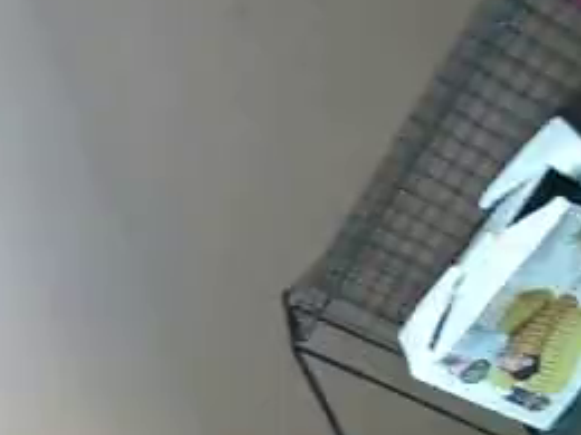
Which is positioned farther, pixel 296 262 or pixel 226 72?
pixel 296 262

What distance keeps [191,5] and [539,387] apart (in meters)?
0.293

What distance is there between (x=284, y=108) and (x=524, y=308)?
0.171m

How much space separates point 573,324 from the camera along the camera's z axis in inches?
19.75

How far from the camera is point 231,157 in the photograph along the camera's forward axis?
1.665 feet

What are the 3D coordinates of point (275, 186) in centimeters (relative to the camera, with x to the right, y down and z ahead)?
(-1.0, -1.8, 51.7)

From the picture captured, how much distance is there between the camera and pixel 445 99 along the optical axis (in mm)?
504

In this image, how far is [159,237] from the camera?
0.523 meters

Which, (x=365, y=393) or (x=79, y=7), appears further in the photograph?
(x=365, y=393)

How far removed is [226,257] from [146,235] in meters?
0.051

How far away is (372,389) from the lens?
57.6cm

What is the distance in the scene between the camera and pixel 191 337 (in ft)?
1.808

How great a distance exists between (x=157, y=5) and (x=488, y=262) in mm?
226

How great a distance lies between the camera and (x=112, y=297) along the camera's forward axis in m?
0.536

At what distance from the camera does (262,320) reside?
21.65 inches

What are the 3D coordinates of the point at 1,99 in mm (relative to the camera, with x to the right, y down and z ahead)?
(-165, -68, 482)

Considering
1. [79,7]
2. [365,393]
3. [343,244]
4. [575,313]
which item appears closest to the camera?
[79,7]
